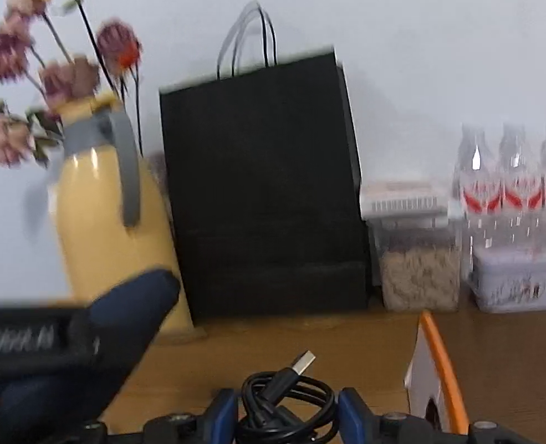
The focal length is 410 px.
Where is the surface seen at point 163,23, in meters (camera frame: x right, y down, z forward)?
(-0.183, -0.344, 0.626)

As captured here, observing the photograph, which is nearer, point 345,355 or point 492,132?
point 345,355

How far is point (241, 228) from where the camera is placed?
53.7cm

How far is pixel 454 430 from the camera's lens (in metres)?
0.164

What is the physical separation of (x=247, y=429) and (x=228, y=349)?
0.750 ft

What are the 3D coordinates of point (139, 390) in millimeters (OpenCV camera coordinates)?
(-136, 163, 371)

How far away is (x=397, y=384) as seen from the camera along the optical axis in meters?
0.315

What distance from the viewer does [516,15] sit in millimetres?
477

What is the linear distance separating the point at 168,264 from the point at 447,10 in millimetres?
522

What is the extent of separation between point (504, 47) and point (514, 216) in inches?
9.85

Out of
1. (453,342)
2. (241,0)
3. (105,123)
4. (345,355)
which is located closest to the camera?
(345,355)

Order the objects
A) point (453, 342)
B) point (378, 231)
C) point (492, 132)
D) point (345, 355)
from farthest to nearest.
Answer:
point (492, 132) > point (378, 231) > point (453, 342) > point (345, 355)

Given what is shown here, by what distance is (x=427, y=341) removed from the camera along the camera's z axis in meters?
0.266

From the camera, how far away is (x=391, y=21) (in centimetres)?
53.6

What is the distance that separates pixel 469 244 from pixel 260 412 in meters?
0.454

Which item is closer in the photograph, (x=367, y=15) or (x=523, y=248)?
(x=523, y=248)

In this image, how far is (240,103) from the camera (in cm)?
51.7

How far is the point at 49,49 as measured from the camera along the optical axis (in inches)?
27.24

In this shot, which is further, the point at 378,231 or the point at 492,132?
the point at 492,132

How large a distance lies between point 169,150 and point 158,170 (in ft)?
0.169

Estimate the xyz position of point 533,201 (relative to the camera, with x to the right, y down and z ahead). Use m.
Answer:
(0.347, -0.043, 0.476)

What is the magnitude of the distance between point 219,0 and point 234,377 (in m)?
0.560

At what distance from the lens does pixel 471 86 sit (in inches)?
20.56
